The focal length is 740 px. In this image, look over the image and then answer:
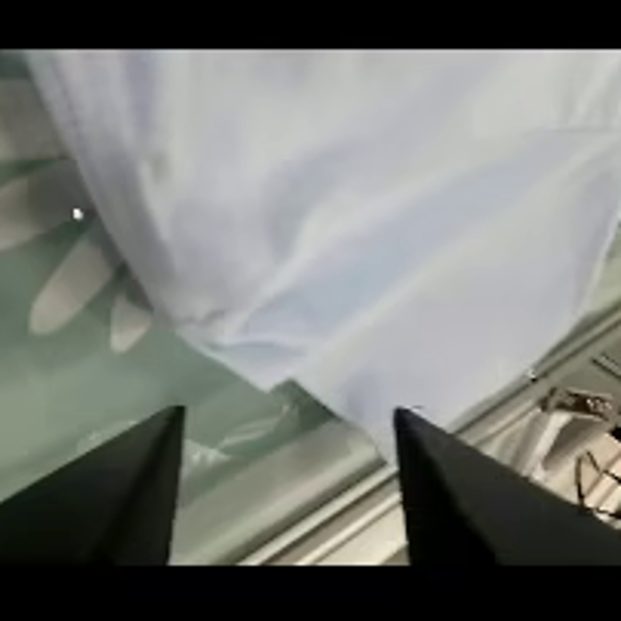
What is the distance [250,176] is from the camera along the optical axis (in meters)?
0.17

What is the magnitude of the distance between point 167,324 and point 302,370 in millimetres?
64

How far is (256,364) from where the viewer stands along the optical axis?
212mm

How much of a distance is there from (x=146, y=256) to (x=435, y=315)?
14.6cm

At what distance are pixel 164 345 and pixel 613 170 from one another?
8.85 inches

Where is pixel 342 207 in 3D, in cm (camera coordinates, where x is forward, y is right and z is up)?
(20.5, 0.9, 2.8)

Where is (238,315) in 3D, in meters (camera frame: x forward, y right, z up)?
(0.197, -0.019, -0.001)

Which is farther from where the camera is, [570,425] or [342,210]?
[570,425]

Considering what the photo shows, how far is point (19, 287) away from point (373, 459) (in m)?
0.21

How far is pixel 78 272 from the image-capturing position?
155 millimetres

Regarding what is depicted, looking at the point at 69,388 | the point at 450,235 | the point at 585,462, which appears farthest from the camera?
the point at 585,462

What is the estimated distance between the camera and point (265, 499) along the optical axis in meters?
0.28

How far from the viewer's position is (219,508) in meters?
0.26

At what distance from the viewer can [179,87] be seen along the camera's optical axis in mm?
145

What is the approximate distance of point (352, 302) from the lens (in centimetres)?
23.4

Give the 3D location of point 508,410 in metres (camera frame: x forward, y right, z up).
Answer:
(0.389, 0.104, -0.053)

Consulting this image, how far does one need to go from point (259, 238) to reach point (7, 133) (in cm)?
7.3

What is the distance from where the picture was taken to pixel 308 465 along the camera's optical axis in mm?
285

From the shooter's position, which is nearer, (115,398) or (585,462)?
(115,398)

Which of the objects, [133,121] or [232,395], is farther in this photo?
[232,395]

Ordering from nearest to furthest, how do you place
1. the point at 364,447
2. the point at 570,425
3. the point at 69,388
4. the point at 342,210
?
the point at 69,388
the point at 342,210
the point at 364,447
the point at 570,425

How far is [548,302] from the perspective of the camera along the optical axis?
0.36 metres

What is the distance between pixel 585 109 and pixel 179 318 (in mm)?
179
